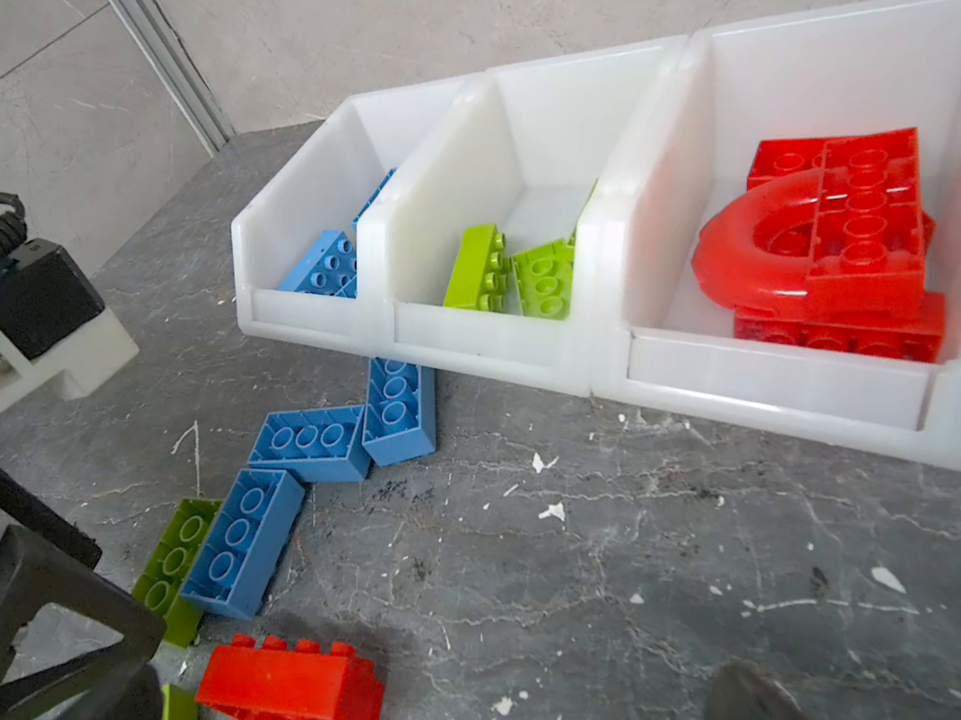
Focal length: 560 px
The sideways direction that takes the gripper toward the blue bin near (309, 215) is left.
If the green bin near (534, 128) were picked up and set down at the blue bin near (309, 215), it would have traveled across the image to the left.
The gripper is, relative to the red bin near (821, 75) in this image, on the left.
toward the blue bin near (309, 215), the camera-relative depth direction for the red bin near (821, 75): farther
